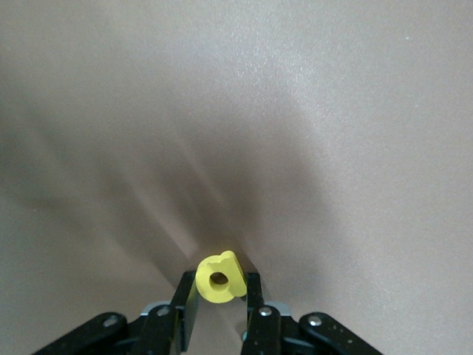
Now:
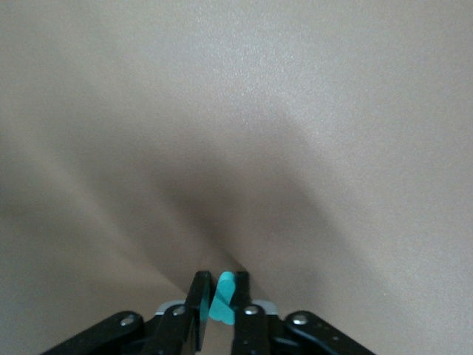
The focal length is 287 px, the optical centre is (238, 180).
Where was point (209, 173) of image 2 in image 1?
[273, 224]
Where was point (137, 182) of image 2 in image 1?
[200, 219]
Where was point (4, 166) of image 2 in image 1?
[71, 179]
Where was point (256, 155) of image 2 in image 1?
[322, 216]
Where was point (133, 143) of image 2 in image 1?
[206, 182]
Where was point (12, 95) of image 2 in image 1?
[94, 112]
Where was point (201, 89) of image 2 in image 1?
[285, 144]
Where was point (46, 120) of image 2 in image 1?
[123, 144]
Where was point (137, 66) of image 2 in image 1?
[227, 110]
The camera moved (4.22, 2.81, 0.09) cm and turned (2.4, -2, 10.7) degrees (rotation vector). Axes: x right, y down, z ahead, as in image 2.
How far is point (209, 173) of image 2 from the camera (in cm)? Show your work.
In image 1: (273, 224)
Lens distortion: small
Corrected for the turn = (273, 224) rotated by (-2.4, 2, -10.7) degrees = (292, 228)
Disparity in x = 292 - 209 = 83 px
Pixels from centre = 292 - 238 = 54 px
Depth = (focal length × move right - pixels from centre × move ahead) / disparity = (287 × 4.22 - 54 × 0.09) / 83 = (1211.14 - 4.86) / 83 = 1206.28 / 83 = 14.5 cm
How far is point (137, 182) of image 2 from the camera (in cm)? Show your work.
In image 1: (200, 219)
Lens distortion: small
Corrected for the turn = (200, 219) rotated by (-2.4, 2, -10.7) degrees = (219, 237)
Disparity in x = 219 - 137 = 82 px
Pixels from centre = 219 - 238 = -19 px
Depth = (focal length × move right - pixels from centre × move ahead) / disparity = (287 × 4.22 - (-19) × 0.09) / 82 = (1211.14 - (-1.71)) / 82 = 1212.85 / 82 = 14.8 cm
